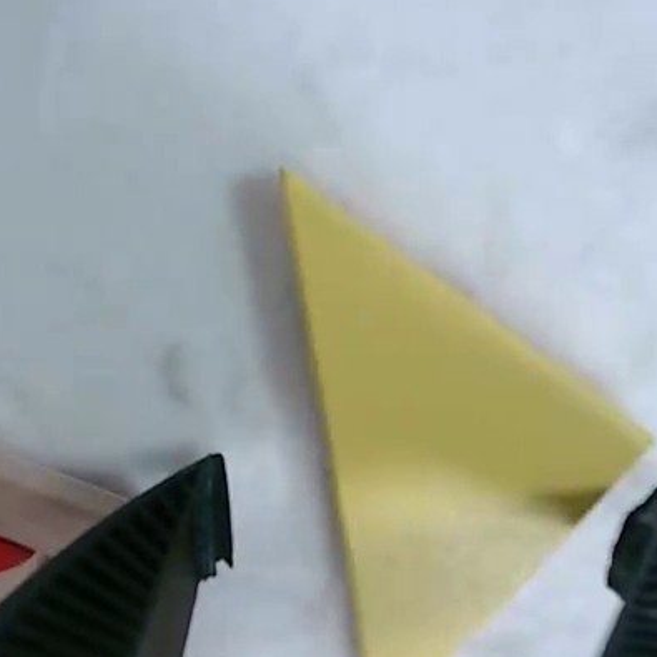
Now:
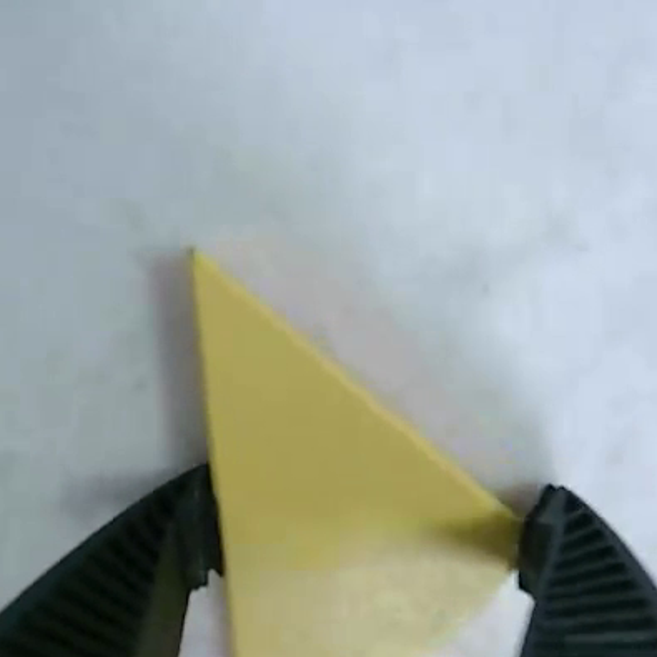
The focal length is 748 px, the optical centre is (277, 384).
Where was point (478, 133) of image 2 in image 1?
[632, 19]
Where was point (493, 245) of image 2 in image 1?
[647, 130]
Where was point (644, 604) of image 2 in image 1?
on the gripper
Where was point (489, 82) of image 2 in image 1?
out of view
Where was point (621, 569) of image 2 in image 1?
on the gripper
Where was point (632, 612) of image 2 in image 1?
on the gripper
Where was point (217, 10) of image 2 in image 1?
out of view
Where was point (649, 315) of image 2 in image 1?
out of view
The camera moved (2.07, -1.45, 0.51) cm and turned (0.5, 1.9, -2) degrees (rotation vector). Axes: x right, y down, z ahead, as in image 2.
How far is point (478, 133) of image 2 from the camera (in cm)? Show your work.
Match in image 1: (632, 19)
Lens distortion: small
Without the rotation = (632, 19) rotated by (-0.5, -1.9, 2) degrees = (613, 44)
Shift in x = 613 - 478 = 135 px
Pixels from centre = 613 - 277 = 336 px
Depth = (focal length · move right - pixels from centre · move ahead) / shift = (748 · 2.07 - 336 · 0.51) / 135 = (1548.36 - 171.36) / 135 = 1377 / 135 = 10.2 cm
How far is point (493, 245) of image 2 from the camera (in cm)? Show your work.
Match in image 1: (647, 130)
Lens distortion: small
Without the rotation = (647, 130) rotated by (-0.5, -1.9, 2) degrees = (624, 154)
Shift in x = 624 - 493 = 131 px
Pixels from centre = 624 - 277 = 347 px
Depth = (focal length · move right - pixels from centre · move ahead) / shift = (748 · 2.07 - 347 · 0.51) / 131 = (1548.36 - 176.97) / 131 = 1371.39 / 131 = 10.5 cm
